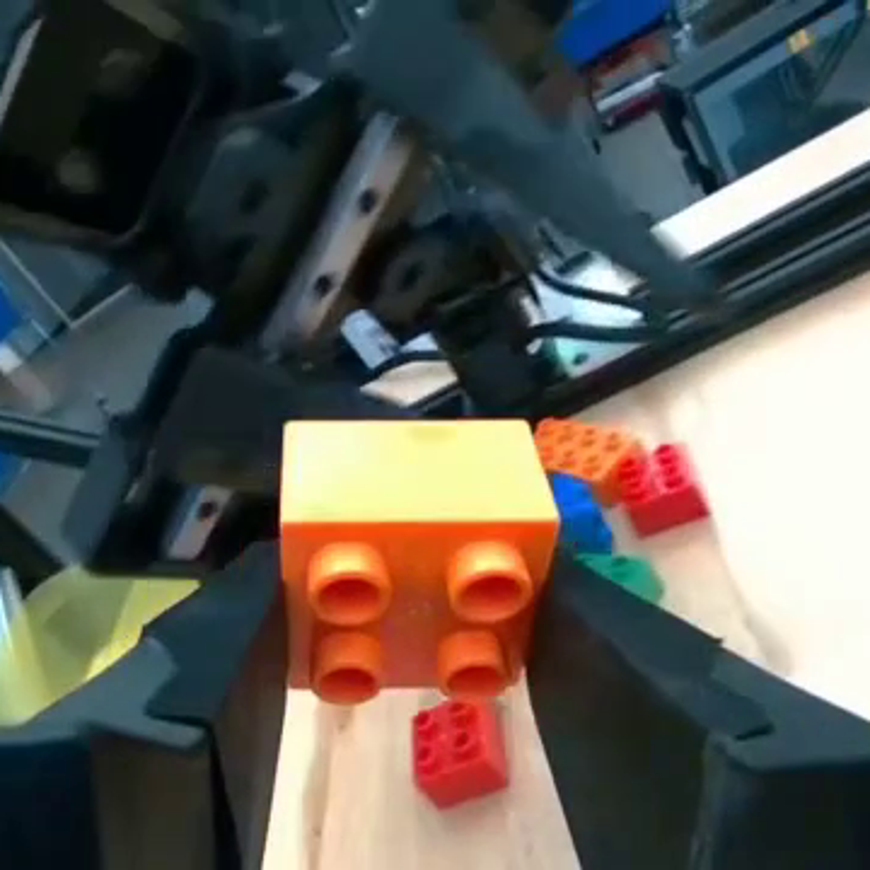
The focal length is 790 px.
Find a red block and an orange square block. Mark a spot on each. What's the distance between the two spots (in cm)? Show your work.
Red block: at (455, 733), depth ≈ 29.9 cm
Orange square block: at (419, 503), depth ≈ 9.0 cm
Gap in the image plane ≈ 11.0 cm
Depth gap = 29.9 - 9.0 = 20.9 cm
Total distance = sqrt(gap in the image plane^2 + depth gap^2) = sqrt(11.0^2 + 20.9^2) = 23.6 cm
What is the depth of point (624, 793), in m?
0.074
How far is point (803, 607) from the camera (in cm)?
27.8
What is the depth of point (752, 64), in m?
1.822
